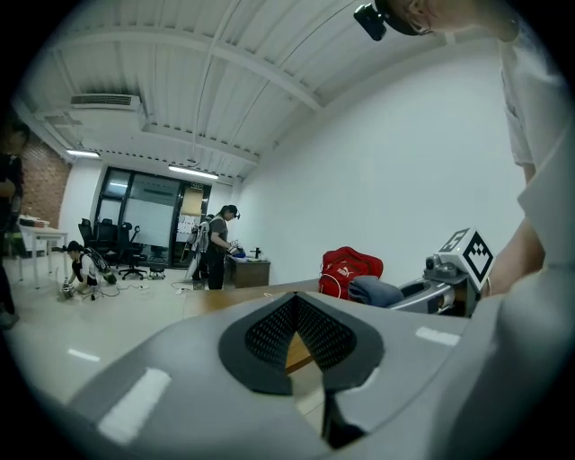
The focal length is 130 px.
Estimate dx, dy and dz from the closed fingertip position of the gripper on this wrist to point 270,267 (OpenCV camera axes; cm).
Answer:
(-28.9, 48.9, 173.5)

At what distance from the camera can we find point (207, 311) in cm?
43.2

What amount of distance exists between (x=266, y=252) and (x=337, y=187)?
136.8cm

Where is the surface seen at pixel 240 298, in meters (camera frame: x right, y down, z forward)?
(-0.250, 0.347, 0.604)

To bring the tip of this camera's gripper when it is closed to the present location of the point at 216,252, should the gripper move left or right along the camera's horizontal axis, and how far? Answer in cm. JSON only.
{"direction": "left", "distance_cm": 102.6}

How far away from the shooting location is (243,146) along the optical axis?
257.7cm

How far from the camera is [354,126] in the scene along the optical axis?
1.022 meters

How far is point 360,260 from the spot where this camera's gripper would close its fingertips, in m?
0.774

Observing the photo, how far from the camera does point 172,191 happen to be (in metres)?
3.241

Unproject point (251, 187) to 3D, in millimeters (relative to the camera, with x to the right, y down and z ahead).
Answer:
(-928, -964, 3013)

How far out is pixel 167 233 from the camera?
3139 mm

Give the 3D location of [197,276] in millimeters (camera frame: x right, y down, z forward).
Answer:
(-1954, 995, 2414)

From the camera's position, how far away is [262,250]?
6.879ft

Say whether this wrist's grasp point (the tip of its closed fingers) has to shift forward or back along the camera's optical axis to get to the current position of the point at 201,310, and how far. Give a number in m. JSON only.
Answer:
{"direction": "forward", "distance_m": 0.320}

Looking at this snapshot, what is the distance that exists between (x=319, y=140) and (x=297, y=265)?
4.712 feet

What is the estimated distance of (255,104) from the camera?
1585mm

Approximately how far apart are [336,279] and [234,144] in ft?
10.077

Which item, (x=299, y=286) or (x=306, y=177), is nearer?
(x=299, y=286)

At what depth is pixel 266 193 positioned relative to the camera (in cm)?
227.4

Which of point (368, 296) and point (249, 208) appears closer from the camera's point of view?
point (368, 296)

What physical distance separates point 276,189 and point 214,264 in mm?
1417

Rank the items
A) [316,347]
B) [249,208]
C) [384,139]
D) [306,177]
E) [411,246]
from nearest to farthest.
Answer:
[316,347], [411,246], [384,139], [306,177], [249,208]

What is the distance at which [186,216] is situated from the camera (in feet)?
11.481

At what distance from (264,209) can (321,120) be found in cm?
155.4

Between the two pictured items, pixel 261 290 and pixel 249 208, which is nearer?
pixel 261 290

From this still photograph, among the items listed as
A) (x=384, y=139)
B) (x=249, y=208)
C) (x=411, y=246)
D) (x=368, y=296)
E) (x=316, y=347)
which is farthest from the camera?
(x=249, y=208)

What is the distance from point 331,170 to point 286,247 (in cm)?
99.9
